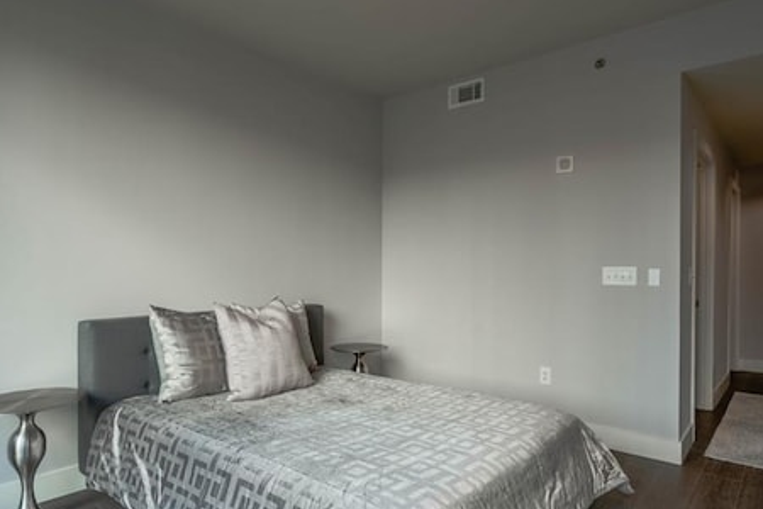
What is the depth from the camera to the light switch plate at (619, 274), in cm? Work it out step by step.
Opposite edges: (601, 276), (637, 276)
Physical size across the line of sight ≈ 24.4 cm
Apparent size = 637 - 601 = 36 px
Focal length ≈ 480 px
Depth = focal length × physical size / apparent size = 480 × 24.4 / 36 = 325.3 cm
